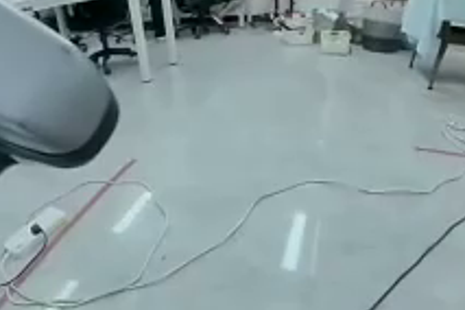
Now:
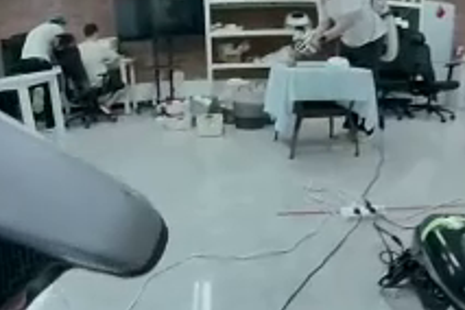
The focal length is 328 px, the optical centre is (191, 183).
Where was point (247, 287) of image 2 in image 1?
[375, 227]
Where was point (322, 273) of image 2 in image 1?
[463, 228]
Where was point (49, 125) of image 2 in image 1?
[158, 34]
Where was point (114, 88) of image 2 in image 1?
out of view
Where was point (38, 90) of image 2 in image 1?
out of view
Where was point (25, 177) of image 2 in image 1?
moved
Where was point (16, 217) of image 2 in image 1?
moved
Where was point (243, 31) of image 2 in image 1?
out of view
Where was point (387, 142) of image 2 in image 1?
out of view
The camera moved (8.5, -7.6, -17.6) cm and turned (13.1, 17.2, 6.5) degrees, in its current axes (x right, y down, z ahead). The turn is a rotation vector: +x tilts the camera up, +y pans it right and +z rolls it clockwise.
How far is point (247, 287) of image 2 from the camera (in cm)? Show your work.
In image 1: (375, 227)
Lens distortion: too large to triangulate
Estimated depth: about 119.0 cm
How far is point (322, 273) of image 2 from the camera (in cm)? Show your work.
In image 1: (463, 228)
Lens distortion: too large to triangulate
Estimated depth: about 121.3 cm
